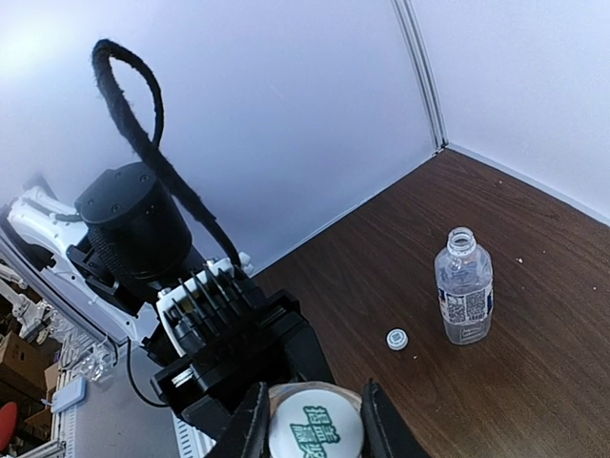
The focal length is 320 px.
**Would shifting the white cap @ (316, 422) a little to the right in the picture bring it closer to the bottle @ (462, 264) there?
1) no 2) yes**
2

**Turn this picture upside down. Is the white cap @ (316, 422) then on the left or right of the bottle @ (462, 264)?
1) right 2) left**
1

**If a grayscale depth render shows close things white and distant things black, which would be whiter, the bottle @ (462, 264) or the white cap @ (316, 422)?
1) the bottle 2) the white cap**
2

